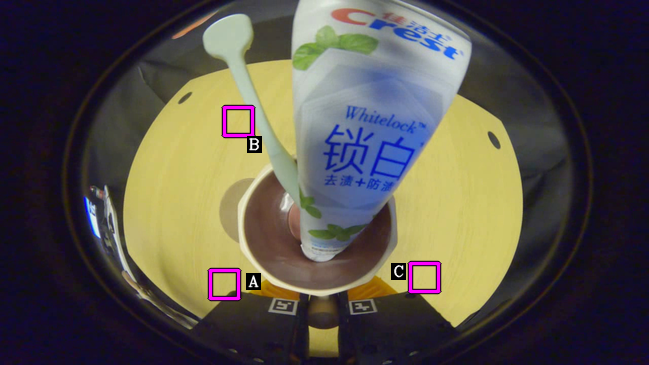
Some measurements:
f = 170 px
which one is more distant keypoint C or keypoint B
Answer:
keypoint B
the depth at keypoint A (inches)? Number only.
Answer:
7.2
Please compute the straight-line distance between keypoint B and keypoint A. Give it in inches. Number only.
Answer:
11.3
